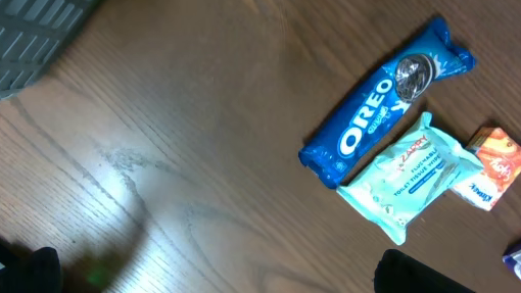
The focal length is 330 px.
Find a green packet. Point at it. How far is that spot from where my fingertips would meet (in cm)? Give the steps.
Where the fingertips would meet: pixel (212, 268), depth ≈ 9.5 cm
Green packet: pixel (425, 163), depth ≈ 32.3 cm
Forward = object depth − fingertip depth = 32.3 − 9.5 = 22.8 cm
Right of the fingertips ≈ 20.6 cm
Down from the fingertips ≈ -2.1 cm
Distance = √(forward² + right² + down²) = √(22.8² + 20.6² + (-2.1)²) = 30.8 cm
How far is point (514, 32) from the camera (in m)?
0.342
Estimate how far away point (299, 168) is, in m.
0.367
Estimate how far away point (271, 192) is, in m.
0.372
